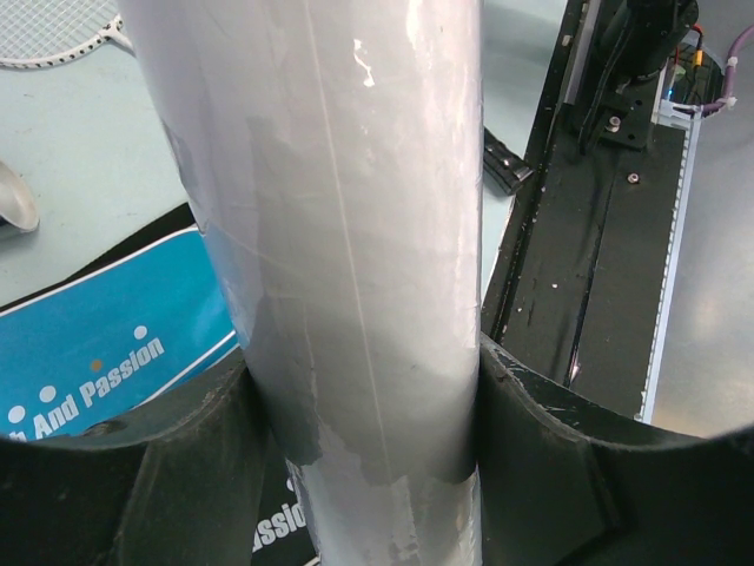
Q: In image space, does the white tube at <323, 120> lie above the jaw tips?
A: Yes.
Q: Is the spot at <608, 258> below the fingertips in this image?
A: No.
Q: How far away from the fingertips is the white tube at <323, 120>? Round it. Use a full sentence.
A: From the end effector fingertips to the white tube at <323, 120> it is 9 cm.
